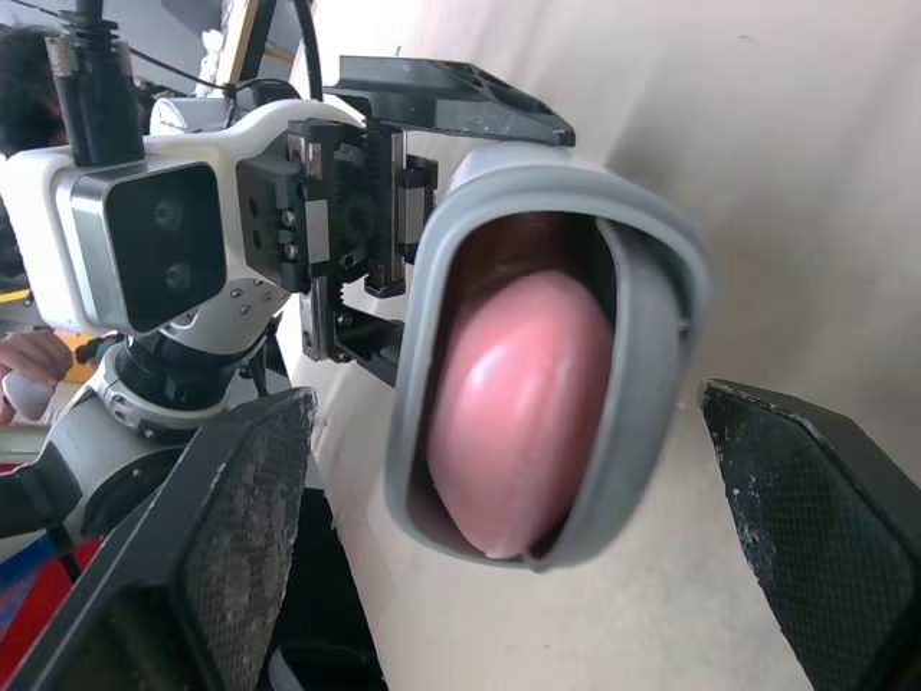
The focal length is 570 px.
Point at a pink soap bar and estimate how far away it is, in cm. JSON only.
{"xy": [513, 431], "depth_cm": 6.8}
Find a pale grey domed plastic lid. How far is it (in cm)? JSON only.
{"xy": [659, 277], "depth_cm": 7.5}
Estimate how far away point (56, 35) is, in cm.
13.2
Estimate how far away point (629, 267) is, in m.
0.071
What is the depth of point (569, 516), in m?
0.075
